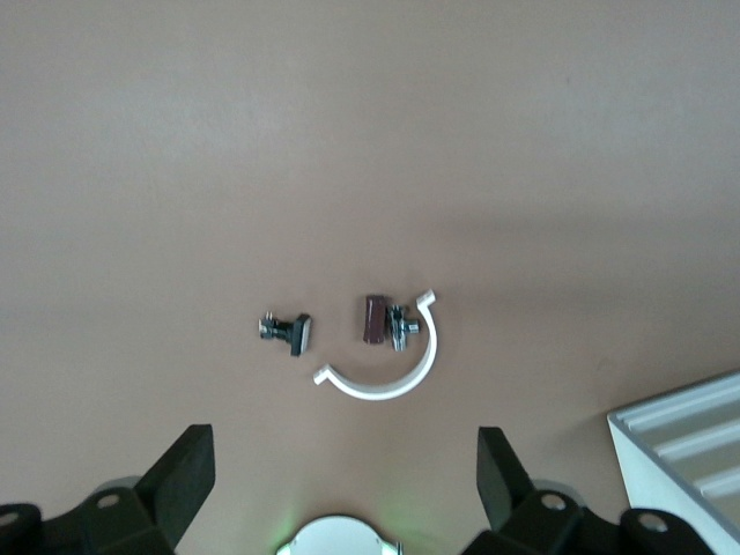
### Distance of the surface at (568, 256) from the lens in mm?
About 590 millimeters

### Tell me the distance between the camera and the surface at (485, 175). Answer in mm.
About 559 millimeters

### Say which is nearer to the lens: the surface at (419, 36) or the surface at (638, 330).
The surface at (419, 36)

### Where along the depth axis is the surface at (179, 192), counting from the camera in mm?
About 554 millimeters

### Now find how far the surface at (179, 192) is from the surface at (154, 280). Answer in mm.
About 122 millimeters

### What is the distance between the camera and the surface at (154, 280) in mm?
About 583 millimeters

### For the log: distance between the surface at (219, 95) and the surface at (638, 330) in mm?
About 630 millimeters

